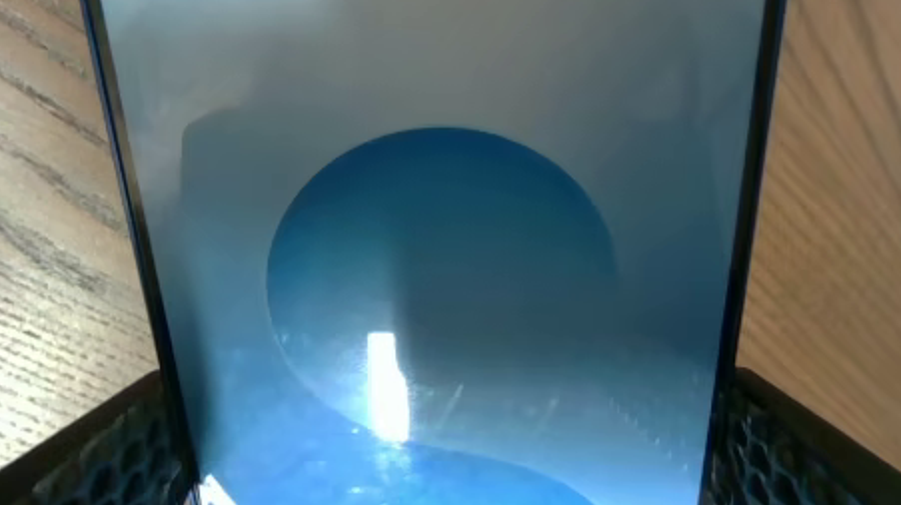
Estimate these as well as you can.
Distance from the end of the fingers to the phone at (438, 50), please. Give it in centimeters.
5.4 centimeters
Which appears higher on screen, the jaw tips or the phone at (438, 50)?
the phone at (438, 50)
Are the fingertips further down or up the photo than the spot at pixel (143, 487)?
up
